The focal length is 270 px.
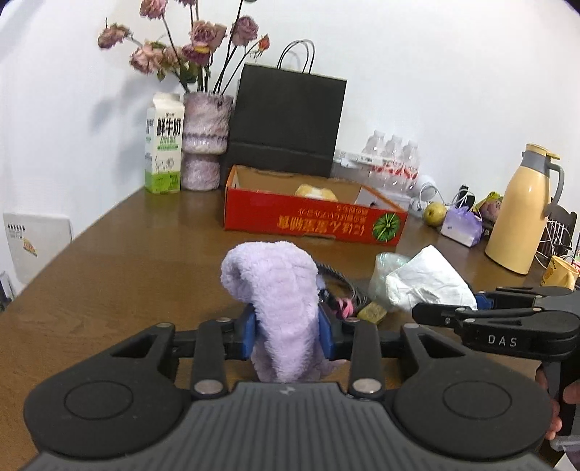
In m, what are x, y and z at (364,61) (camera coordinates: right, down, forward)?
(0.220, -0.523, 0.637)

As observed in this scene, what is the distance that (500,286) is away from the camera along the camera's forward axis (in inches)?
15.97

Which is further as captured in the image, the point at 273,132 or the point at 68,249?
the point at 273,132

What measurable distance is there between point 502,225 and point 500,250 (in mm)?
63

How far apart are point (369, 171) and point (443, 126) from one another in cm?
34.5

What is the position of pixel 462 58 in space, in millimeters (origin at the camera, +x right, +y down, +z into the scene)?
(612, -646, 636)

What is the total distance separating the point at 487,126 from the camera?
752 millimetres

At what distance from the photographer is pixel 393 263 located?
28.2cm

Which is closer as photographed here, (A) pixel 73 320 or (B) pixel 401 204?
(A) pixel 73 320

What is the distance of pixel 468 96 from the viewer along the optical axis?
69.9 cm

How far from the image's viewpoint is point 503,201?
510 millimetres

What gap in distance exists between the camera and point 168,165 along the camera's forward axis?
55.5 centimetres

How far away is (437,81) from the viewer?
2.210 ft

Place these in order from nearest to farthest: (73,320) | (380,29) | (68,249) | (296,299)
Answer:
(296,299), (73,320), (68,249), (380,29)

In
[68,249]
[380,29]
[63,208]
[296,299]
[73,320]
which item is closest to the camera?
[296,299]

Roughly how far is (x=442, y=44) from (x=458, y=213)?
599mm

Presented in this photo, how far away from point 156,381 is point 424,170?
0.926 meters

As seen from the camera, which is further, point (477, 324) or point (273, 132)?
point (273, 132)

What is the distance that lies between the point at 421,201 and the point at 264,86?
22.70 inches

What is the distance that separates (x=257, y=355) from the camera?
13.3 centimetres

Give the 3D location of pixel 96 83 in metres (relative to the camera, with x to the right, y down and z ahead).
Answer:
(-0.570, -0.470, 0.546)

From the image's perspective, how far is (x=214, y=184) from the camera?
644 millimetres

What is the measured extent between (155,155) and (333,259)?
1.431 feet
